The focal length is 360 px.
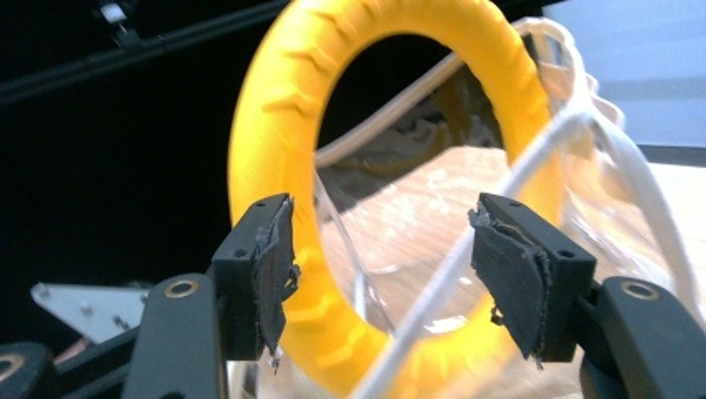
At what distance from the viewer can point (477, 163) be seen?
0.586 m

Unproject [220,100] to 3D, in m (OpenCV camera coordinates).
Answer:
(-0.380, -0.291, 1.047)

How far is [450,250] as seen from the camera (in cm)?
41.2

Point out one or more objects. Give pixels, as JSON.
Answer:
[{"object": "ring", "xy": [268, 125]}]

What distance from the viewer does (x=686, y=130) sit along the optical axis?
51.34 inches

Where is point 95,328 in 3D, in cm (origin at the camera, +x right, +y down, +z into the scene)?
(-17.4, 8.7, 24.5)

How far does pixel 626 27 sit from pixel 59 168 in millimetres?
1855

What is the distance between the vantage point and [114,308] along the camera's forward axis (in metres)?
0.250

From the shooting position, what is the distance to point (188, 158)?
104.6 cm

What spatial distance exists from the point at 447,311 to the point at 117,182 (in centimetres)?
98.0

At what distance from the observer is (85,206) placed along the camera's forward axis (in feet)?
3.136

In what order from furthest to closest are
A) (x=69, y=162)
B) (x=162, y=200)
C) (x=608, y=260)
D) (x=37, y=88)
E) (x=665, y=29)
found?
(x=665, y=29) → (x=162, y=200) → (x=69, y=162) → (x=37, y=88) → (x=608, y=260)

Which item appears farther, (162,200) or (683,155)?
(683,155)

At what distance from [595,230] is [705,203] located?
0.098 meters

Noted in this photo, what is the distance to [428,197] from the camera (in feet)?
1.790

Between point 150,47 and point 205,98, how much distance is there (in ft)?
0.587

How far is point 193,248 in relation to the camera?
111.3 centimetres

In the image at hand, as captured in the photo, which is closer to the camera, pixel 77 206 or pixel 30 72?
pixel 30 72
